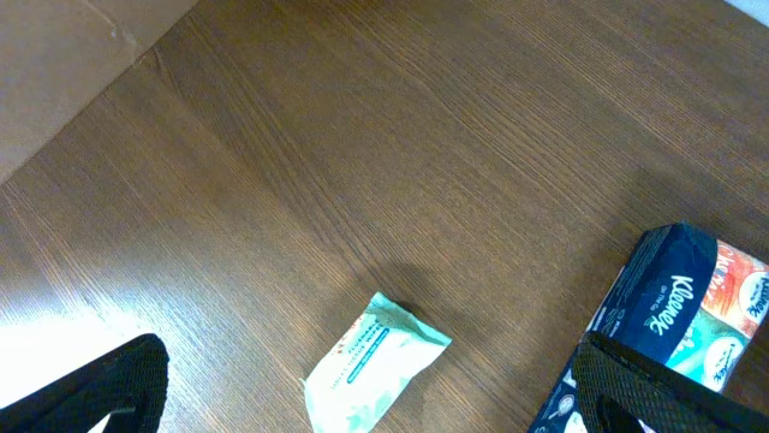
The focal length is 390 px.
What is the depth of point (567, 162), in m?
0.347
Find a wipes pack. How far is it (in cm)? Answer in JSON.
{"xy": [388, 347], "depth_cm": 28.8}
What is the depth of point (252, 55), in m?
0.405
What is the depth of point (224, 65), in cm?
40.6
